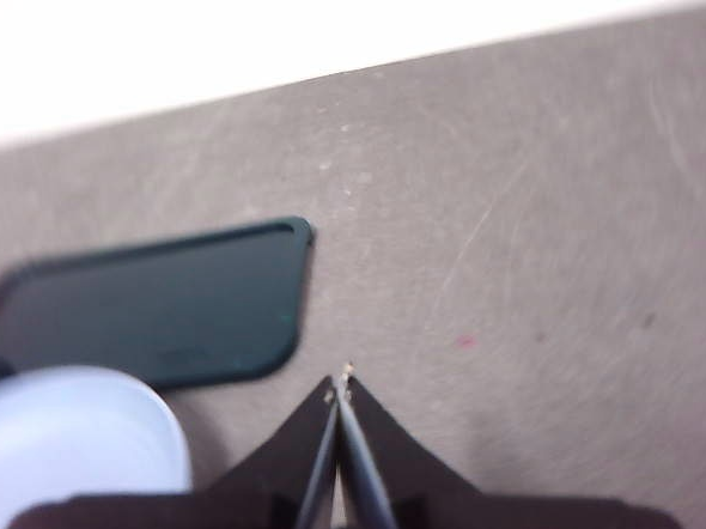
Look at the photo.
**For alignment with the flat dark tray near [148, 304], what lateral step should the arm take (m)? Positive means right.**
-0.128

**How far to go forward till I'm level with the flat dark tray near [148, 304] (m)?**
0.232

